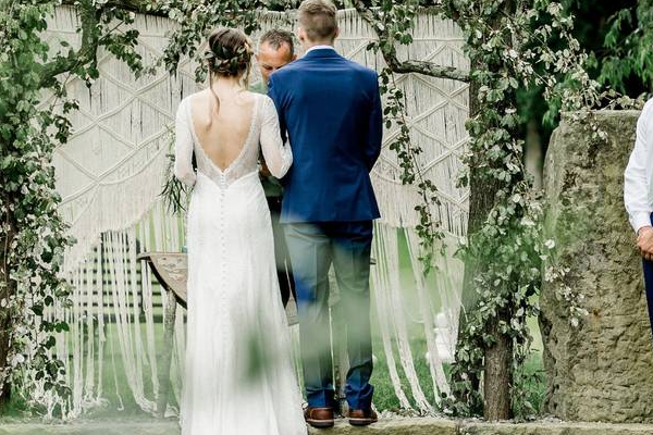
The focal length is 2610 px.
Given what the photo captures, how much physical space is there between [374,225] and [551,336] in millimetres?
1359

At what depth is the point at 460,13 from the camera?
11726mm

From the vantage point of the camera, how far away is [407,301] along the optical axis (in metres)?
3.27

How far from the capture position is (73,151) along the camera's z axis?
11.7 m

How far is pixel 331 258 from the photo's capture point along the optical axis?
9994mm

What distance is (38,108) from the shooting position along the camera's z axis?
37.7ft

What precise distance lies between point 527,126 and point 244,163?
998 inches

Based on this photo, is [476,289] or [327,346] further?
[476,289]

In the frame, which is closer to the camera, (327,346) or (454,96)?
(327,346)

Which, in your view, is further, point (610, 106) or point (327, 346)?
point (610, 106)

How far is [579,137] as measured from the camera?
36.4 feet

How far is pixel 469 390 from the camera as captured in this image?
11.9m

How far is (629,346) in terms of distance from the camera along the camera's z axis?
35.7 feet

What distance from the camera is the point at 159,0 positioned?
1132cm

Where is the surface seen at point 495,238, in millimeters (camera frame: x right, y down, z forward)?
(744, 93, 11467)

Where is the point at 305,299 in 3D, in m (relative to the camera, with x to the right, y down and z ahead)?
(-0.08, 0.31, 9.74)

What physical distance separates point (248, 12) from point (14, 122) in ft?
3.81

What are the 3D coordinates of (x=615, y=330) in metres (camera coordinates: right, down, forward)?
(1.21, 0.47, 10.89)

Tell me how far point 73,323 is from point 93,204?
1.88 feet

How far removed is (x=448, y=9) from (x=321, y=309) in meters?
2.42

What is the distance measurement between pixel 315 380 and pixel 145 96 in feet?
7.55
